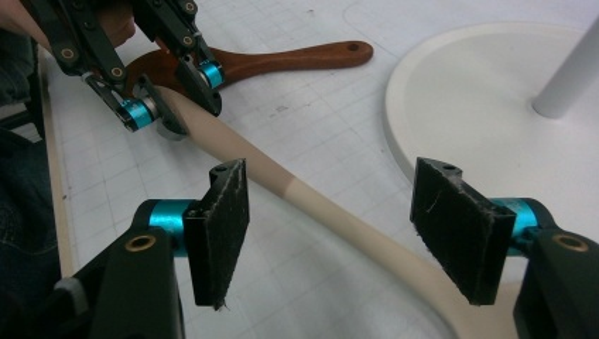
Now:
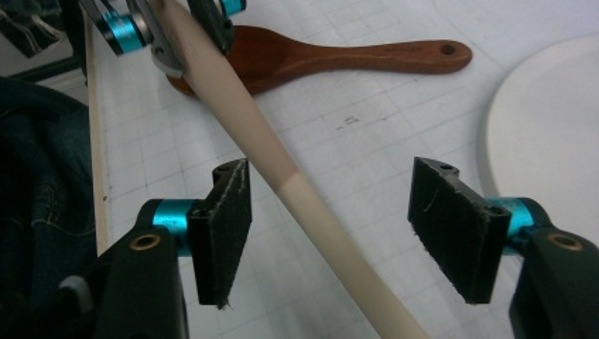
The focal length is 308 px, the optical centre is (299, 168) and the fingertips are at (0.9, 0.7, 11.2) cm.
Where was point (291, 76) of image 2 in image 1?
[229, 81]
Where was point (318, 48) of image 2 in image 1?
[249, 56]
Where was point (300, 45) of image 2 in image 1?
[233, 55]
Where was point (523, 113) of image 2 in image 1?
[412, 86]
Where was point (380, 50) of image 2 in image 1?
[300, 52]
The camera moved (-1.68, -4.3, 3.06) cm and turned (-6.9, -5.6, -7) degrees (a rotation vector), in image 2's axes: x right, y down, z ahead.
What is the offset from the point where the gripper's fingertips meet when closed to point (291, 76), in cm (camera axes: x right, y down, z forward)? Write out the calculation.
Match in image 1: (229, 81)
Lens distortion: small
With the camera's turn undone = (229, 81) rotated by (6.9, 5.6, 7) degrees = (271, 35)
Disparity in y = 35 - 76 = -41 px
Pixels from centre = 35 - 168 = -133 px
Depth = (focal length · move down - pixels from centre · move ahead) / disparity = (308 · (-4.3) - (-133) · 3.06) / (-41) = (-1324.4 - (-406.98)) / (-41) = -917.42 / (-41) = 22.4 cm
Right of the camera = (x - centre x) · depth / focal length = (291 - 299) · 22.4 / 308 = -0.6 cm
Down from the camera = (y - centre y) · depth / focal length = (76 - 168) · 22.4 / 308 = -6.7 cm
Offset = (right, down, depth) - fingertips = (-0.6, -6.7, 22.4) - (0.9, 0.7, 11.2) = (-1.5, -7.4, 11.2) cm
If I closed now, would that point be between the fingertips? no
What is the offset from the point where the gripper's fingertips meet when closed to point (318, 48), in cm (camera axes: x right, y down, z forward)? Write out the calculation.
Match in image 1: (249, 56)
Lens distortion: small
With the camera's turn undone = (249, 56) rotated by (6.9, 5.6, 7) degrees = (295, 9)
Disparity in y = 9 - 48 = -39 px
Pixels from centre = 9 - 168 = -159 px
Depth = (focal length · move down - pixels from centre · move ahead) / disparity = (308 · (-4.3) - (-159) · 3.06) / (-39) = (-1324.4 - (-486.54)) / (-39) = -837.86 / (-39) = 21.5 cm
Right of the camera = (x - centre x) · depth / focal length = (318 - 299) · 21.5 / 308 = 1.3 cm
Down from the camera = (y - centre y) · depth / focal length = (48 - 168) · 21.5 / 308 = -8.4 cm
Offset = (right, down, depth) - fingertips = (1.3, -8.4, 21.5) - (0.9, 0.7, 11.2) = (0.4, -9.1, 10.3) cm
If I closed now, would that point be between the fingertips? no
